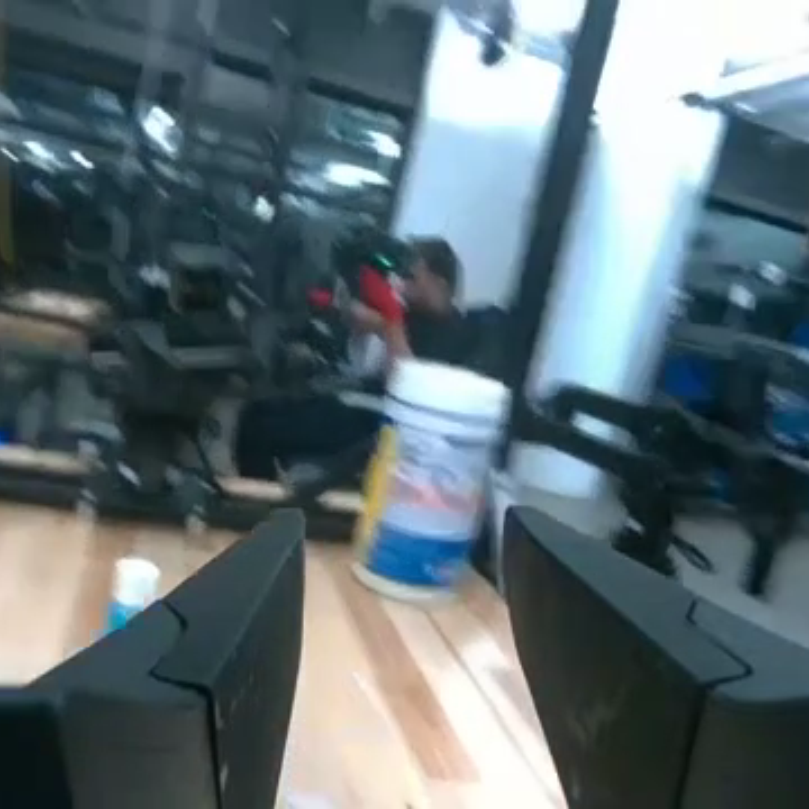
I need the distance from the fingertips to the white cap at column 133, row 571. In millimeters, please. Leave out the unit. 342
